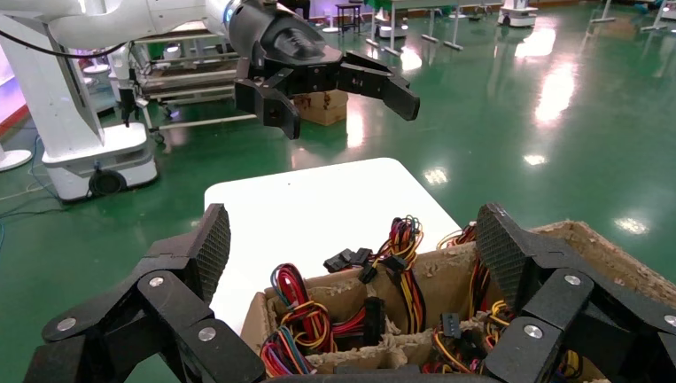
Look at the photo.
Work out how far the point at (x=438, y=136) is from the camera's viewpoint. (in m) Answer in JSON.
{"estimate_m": 2.545}
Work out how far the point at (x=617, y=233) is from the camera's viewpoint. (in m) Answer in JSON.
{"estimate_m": 1.712}
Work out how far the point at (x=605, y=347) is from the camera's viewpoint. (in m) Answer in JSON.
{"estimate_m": 0.095}
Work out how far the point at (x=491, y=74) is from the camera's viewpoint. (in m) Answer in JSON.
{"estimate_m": 3.590}
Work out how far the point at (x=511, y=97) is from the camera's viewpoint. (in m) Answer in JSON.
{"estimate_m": 3.113}
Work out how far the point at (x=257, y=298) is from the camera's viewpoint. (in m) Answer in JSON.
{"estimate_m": 0.381}
